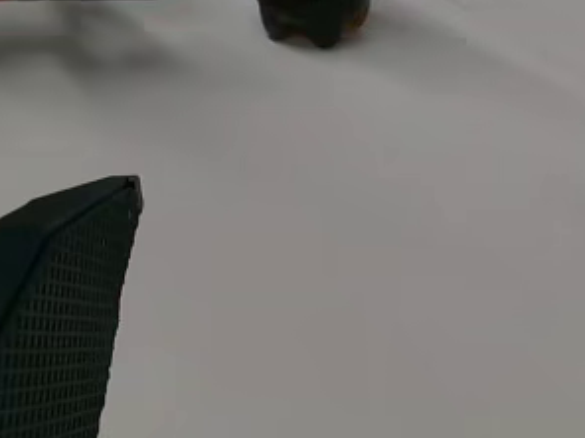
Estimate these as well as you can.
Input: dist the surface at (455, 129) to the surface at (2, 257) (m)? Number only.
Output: 0.285
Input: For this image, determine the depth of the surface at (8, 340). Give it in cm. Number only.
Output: 6.7
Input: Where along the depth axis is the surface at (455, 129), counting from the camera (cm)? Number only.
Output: 33.9
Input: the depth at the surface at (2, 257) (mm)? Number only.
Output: 75
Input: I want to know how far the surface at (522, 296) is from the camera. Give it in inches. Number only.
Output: 10.6
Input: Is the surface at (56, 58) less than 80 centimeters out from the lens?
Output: yes
